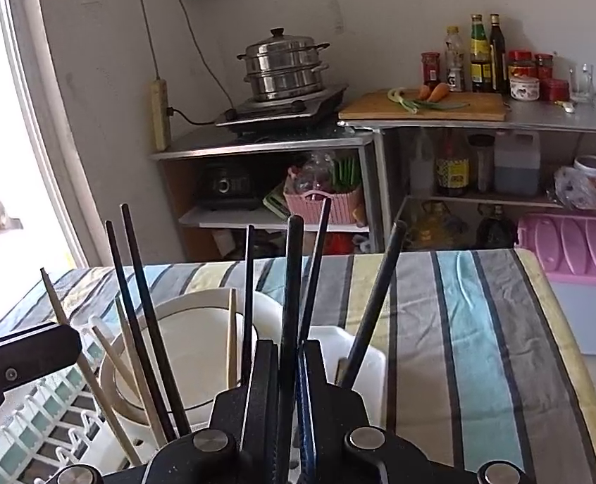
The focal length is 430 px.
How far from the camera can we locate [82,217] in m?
1.202

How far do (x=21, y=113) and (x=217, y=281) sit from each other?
0.971m

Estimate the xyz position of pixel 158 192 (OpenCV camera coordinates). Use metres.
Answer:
(-0.461, -0.164, 1.378)

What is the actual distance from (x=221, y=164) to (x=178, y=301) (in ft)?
3.672

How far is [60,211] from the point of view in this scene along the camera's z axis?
3.845ft

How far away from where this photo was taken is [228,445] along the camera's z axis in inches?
2.90

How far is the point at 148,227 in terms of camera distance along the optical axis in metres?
1.363

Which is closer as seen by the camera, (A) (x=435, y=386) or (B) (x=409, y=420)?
(B) (x=409, y=420)

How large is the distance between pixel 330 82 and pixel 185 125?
536mm

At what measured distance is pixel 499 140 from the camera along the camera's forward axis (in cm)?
122.4

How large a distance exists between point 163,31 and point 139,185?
543 mm

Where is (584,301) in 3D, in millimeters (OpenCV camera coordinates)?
(776, 157, 982)

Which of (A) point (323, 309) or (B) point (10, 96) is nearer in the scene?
(A) point (323, 309)

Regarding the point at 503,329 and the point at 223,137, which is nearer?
the point at 503,329

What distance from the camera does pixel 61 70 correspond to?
997 mm

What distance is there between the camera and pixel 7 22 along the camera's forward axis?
898 millimetres

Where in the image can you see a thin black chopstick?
(293, 266)

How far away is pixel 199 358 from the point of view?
13.04 inches
